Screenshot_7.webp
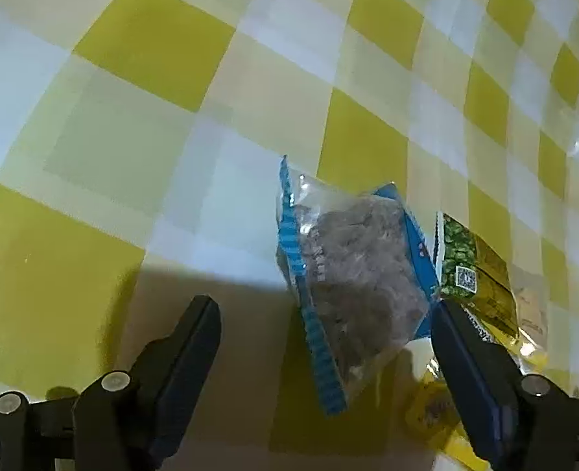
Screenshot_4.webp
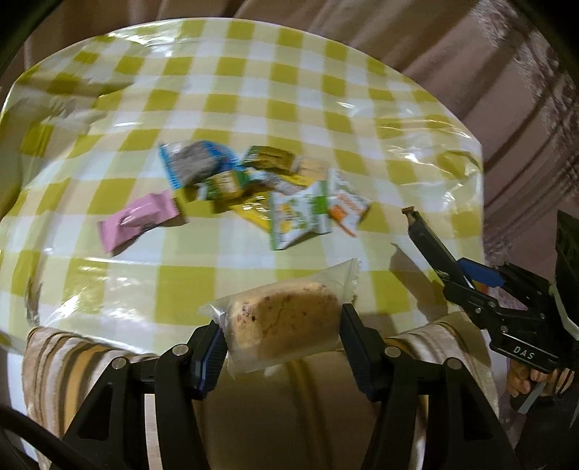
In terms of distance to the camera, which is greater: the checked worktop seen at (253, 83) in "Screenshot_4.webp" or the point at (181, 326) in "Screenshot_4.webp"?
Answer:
checked worktop seen at (253, 83) in "Screenshot_4.webp"
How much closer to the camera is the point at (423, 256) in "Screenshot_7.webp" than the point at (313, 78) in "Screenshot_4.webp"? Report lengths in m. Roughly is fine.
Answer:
0.22
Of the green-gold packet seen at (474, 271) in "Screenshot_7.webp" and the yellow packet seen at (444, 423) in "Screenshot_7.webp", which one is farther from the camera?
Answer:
green-gold packet
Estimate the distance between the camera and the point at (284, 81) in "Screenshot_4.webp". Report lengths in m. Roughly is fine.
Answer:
0.36
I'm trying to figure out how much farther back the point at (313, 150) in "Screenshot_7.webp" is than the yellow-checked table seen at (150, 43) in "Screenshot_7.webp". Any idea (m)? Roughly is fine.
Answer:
0.03
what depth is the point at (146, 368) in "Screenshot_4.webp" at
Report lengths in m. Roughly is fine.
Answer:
0.07
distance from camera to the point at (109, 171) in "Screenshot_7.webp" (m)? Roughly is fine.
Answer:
0.12
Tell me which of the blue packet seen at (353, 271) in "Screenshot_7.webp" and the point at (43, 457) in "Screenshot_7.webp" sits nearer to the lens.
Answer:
point at (43, 457) in "Screenshot_7.webp"
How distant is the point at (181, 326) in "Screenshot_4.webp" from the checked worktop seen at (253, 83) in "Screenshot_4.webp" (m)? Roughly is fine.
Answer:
0.44
